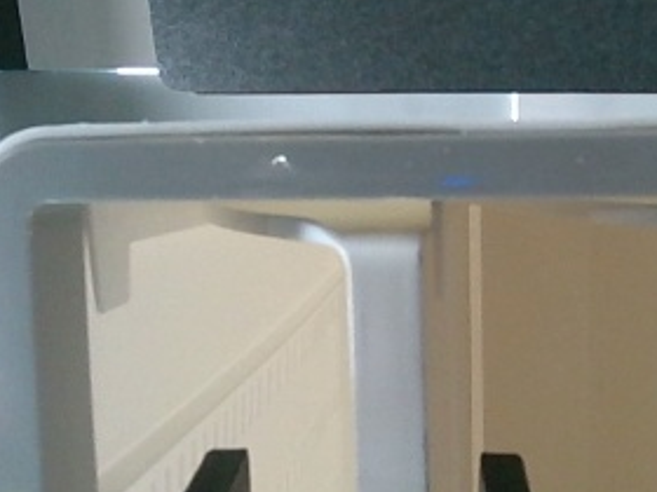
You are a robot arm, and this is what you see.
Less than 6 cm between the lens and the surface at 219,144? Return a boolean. false
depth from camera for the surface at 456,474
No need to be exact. 16 cm
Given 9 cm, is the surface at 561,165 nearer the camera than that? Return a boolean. false
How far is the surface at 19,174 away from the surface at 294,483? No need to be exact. 23 cm
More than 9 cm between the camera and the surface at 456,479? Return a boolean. true
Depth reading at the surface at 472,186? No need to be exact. 14 cm
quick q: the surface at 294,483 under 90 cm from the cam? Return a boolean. true
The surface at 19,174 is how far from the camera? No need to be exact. 15 cm
